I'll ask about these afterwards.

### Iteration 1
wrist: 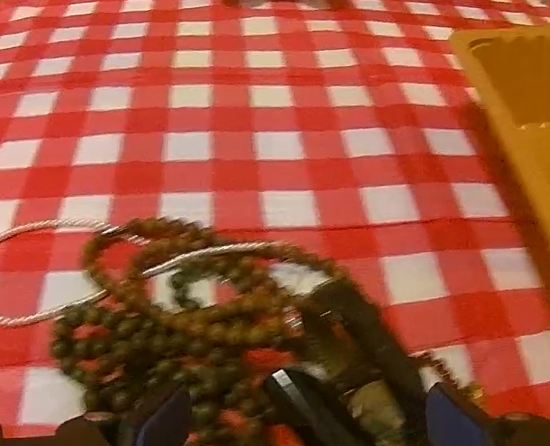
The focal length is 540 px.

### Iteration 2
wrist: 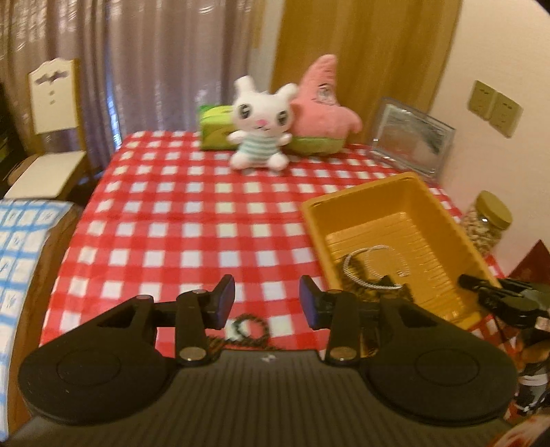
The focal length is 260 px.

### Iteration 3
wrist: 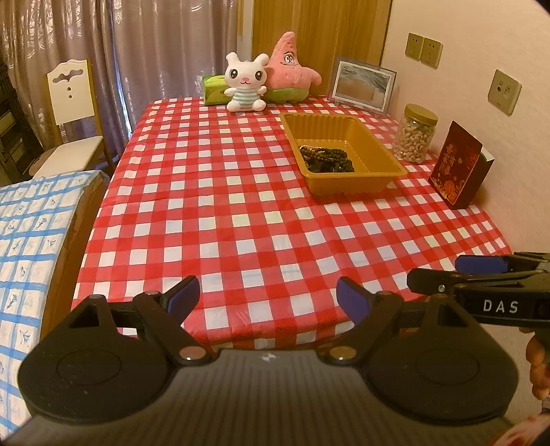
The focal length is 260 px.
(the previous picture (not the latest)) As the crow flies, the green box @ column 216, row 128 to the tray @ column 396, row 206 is fifteen inches.
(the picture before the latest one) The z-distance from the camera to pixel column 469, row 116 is nineteen inches.
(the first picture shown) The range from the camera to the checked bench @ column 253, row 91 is fourteen inches.
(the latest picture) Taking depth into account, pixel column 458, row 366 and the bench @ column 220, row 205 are sixteen inches apart.
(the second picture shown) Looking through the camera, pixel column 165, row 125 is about fifty-four inches away.
